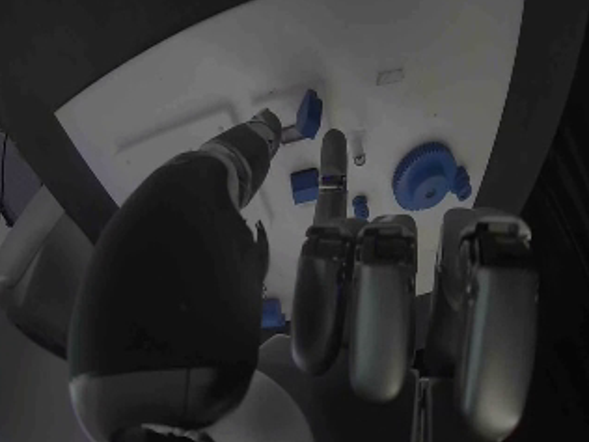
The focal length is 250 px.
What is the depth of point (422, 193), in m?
0.20
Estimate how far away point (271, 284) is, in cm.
32.2
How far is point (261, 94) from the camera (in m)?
0.17
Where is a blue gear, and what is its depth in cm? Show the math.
Location: (425, 174)
Edge pixels: (398, 203), (450, 151)
Size in pixels = sqrt((450 - 398)**2 + (203 - 151)**2) = 74 px
True size ~ 5.8 cm
Depth = focal length * true size / size in pixels = 250 * 5.8 / 74 = 19.6 cm
